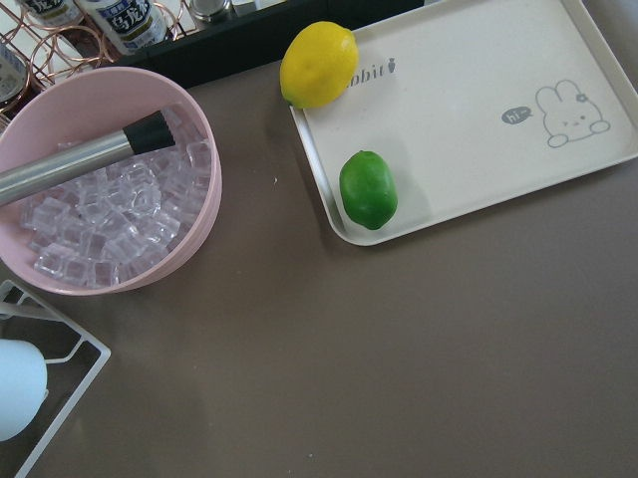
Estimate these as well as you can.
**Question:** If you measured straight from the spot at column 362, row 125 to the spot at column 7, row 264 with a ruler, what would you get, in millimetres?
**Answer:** about 329 millimetres

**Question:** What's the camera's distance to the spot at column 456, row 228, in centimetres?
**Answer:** about 42.6 centimetres

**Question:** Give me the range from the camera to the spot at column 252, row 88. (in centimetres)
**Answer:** about 48.5 centimetres

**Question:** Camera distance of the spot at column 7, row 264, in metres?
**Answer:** about 0.357 metres

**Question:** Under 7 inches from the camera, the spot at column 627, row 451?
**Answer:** no

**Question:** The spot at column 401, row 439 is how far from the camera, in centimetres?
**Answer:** about 38.7 centimetres

